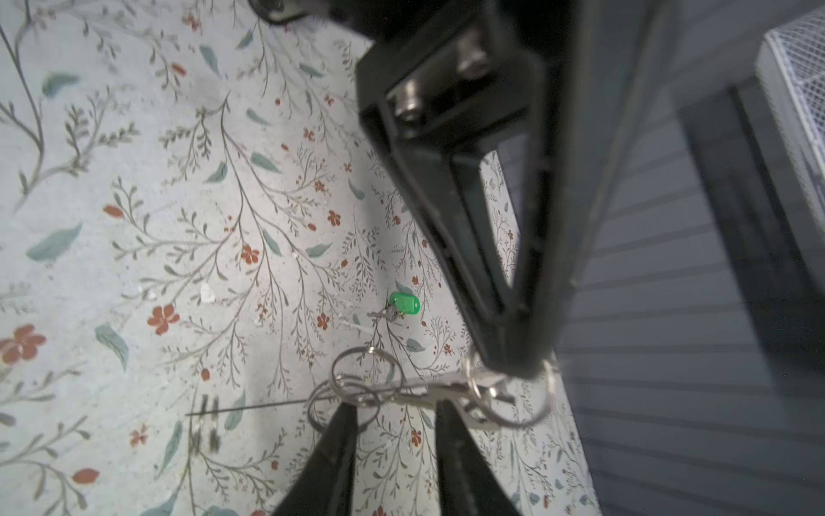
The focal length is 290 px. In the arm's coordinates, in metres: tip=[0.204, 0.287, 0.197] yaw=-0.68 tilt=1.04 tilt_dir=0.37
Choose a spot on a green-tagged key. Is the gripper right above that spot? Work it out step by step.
Green-tagged key: at (405, 302)
Going straight down, the gripper lands at: (238, 393)
Error right in the picture ≈ 0.169 m
Error up in the picture ≈ 0.089 m
Picture right, in the arm's axes = (cos(yaw), sin(yaw)) = (cos(-0.68), sin(-0.68)) = (0.778, -0.629)
Picture up, in the arm's axes = (-sin(yaw), cos(yaw)) = (0.629, 0.778)
Move = error right × picture right + error up × picture up = 0.169 × (0.778, -0.629) + 0.089 × (0.629, 0.778) = (0.187, -0.037) m
Goal = tip + move = (0.204, 0.287) + (0.187, -0.037) = (0.391, 0.250) m
Distance to move = √(0.187² + (-0.037)²) = 0.191 m
Lined up (within 0.02 m)? 0.191 ≥ 0.02, so no
